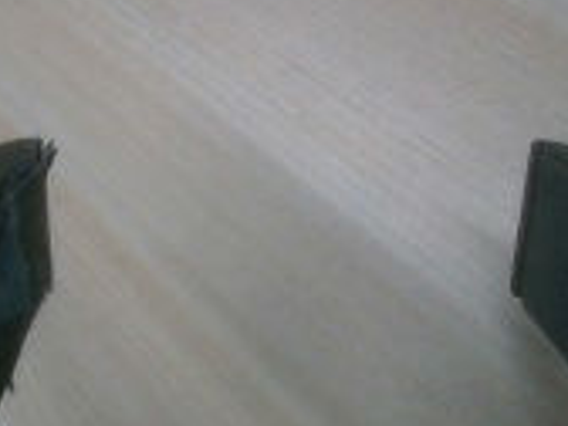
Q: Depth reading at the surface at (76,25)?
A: That's 16.1 cm.
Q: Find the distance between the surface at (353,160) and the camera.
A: Its depth is about 13.5 cm.
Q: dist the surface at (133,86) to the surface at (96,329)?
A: 5.1 cm
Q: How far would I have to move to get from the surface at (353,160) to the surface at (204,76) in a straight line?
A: That's roughly 3.7 cm.
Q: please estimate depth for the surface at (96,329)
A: 13.6 cm from the camera.
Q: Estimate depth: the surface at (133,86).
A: Roughly 15.2 cm from the viewpoint.
